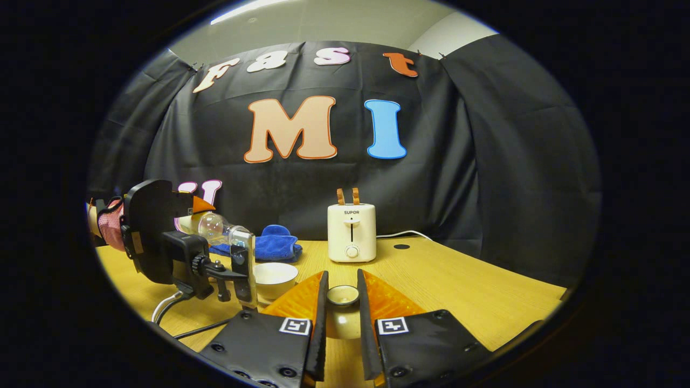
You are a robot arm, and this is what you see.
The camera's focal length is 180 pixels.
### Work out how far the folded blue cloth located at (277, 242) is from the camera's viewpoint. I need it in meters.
Maybe 0.475m.

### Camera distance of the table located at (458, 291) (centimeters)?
Estimated at 22.7cm.

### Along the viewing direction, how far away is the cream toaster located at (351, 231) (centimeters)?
The cream toaster located at (351, 231) sits about 43.7cm away.

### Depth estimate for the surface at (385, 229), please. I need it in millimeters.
731mm or so.

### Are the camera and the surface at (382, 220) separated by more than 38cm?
yes

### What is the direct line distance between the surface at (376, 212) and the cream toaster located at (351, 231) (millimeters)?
Straight line: 310mm.

